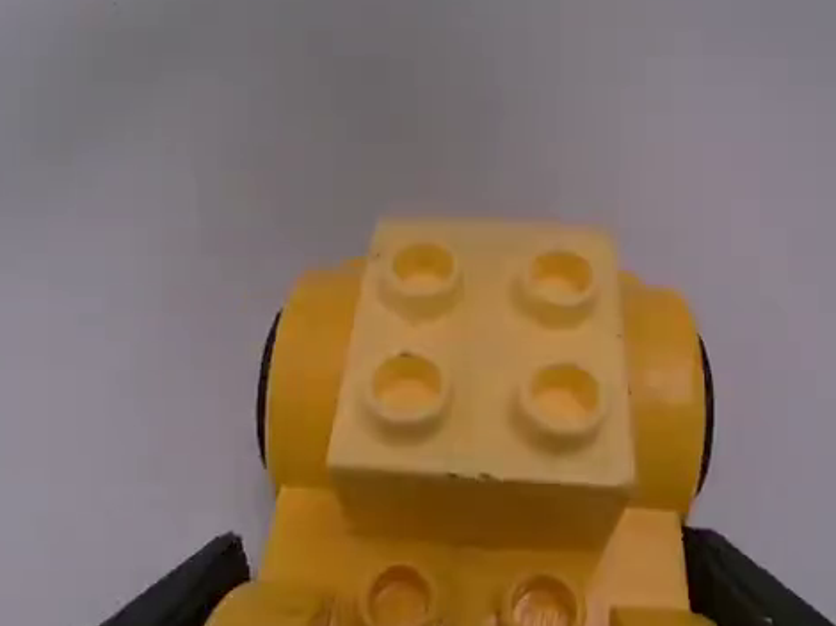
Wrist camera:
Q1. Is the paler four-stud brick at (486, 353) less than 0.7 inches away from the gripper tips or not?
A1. No.

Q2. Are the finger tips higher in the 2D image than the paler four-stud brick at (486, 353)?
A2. No.

